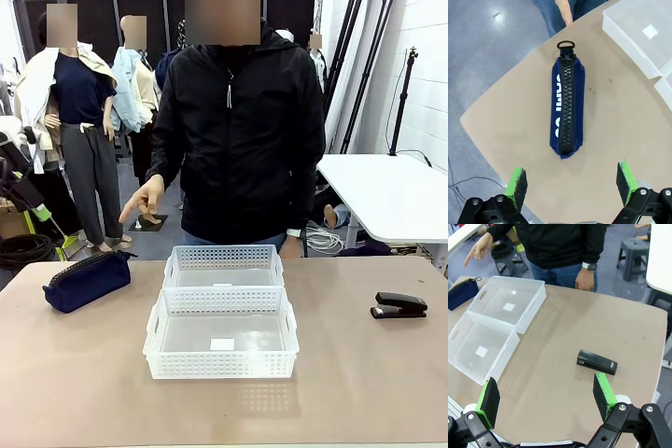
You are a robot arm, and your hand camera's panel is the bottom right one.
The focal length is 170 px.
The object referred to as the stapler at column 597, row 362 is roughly 112 millimeters long.
